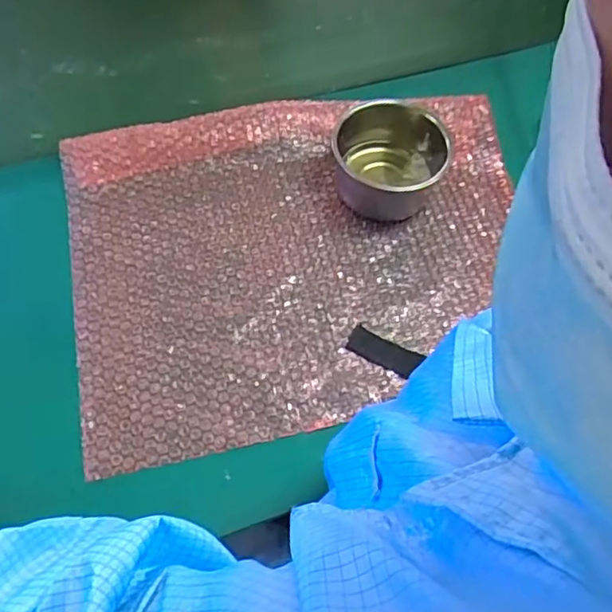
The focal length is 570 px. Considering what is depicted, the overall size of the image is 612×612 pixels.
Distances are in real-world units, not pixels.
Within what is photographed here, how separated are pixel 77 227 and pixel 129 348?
6.20 inches

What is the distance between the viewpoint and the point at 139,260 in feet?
1.953

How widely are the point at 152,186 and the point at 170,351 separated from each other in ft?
0.678

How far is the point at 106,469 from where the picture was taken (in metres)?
0.492

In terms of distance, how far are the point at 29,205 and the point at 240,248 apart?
0.274 m

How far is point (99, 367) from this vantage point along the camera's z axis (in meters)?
0.535

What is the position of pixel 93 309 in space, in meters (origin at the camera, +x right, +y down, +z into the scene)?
(-0.209, 0.004, 0.565)

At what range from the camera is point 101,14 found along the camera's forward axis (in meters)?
0.899

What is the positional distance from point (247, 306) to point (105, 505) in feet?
0.724

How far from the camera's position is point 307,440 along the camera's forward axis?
1.693 feet

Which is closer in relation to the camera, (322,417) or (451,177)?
(322,417)

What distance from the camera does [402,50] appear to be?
2.546 feet

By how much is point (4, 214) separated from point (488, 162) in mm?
572

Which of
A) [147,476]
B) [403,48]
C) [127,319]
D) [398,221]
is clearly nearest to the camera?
[147,476]

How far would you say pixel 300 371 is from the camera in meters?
0.544

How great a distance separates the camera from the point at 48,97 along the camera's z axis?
71.0cm

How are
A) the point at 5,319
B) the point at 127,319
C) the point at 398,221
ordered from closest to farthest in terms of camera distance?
the point at 127,319 → the point at 398,221 → the point at 5,319

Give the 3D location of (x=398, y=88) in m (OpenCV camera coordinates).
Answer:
(0.118, -0.278, 0.731)

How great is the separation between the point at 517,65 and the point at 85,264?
60.2 cm

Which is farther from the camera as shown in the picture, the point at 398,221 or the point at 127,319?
the point at 398,221

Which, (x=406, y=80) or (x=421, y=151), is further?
(x=406, y=80)

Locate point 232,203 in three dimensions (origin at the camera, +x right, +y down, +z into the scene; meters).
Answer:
(-0.082, -0.114, 0.638)

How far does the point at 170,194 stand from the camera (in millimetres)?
640
